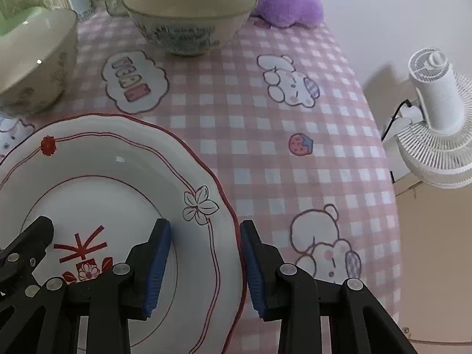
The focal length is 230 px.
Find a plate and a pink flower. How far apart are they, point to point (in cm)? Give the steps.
Plate: at (104, 176), depth ≈ 13.5 cm
Pink flower: at (200, 206), depth ≈ 11.3 cm
Offset across the image ≈ 6.3 cm
Depth offset = 13.5 - 11.3 = 2.2 cm
Total distance = sqrt(offset across the image^2 + depth offset^2) = sqrt(6.3^2 + 2.2^2) = 6.7 cm
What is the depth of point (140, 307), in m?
0.061
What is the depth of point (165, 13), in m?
0.200
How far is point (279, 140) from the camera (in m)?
0.181
